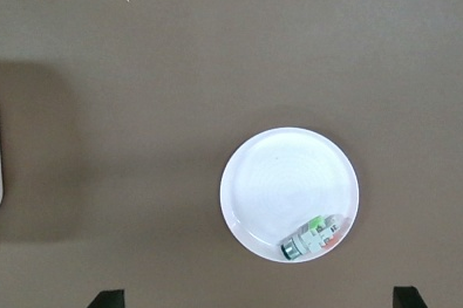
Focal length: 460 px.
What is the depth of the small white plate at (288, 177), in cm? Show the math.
Actual span ≈ 18.3 cm
Opposite edges: (220, 194), (358, 194)
Span in the image = 358 − 220 = 138 px
Distance from the camera = focal length × actual span ÷ span in the image = 460 × 18.3 ÷ 138 = 61.0 cm
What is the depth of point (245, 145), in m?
0.599
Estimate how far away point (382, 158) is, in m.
0.607
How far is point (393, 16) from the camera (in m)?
0.582
